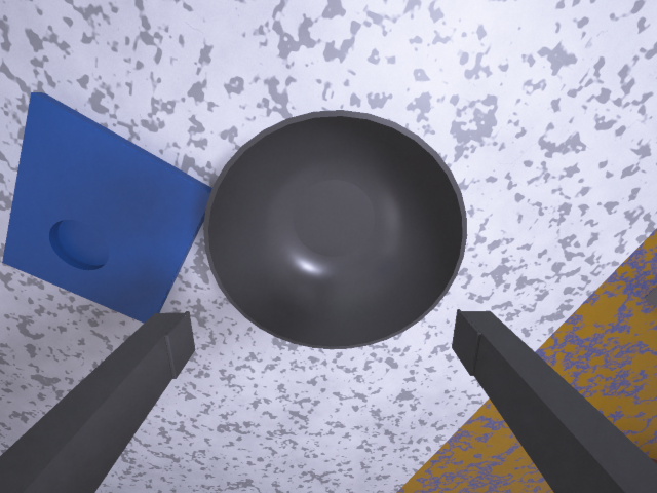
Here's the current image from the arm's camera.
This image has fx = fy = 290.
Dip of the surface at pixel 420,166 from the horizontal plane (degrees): 66
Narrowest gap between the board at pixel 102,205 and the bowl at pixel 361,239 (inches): 1.3
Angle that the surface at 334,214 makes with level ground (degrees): 0
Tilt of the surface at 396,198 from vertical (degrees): 51
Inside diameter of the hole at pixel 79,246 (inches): 1.9
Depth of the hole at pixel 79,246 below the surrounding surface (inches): 0.4
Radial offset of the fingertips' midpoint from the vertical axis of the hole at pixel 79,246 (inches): 8.3
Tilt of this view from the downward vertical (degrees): 26
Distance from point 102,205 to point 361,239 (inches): 8.3
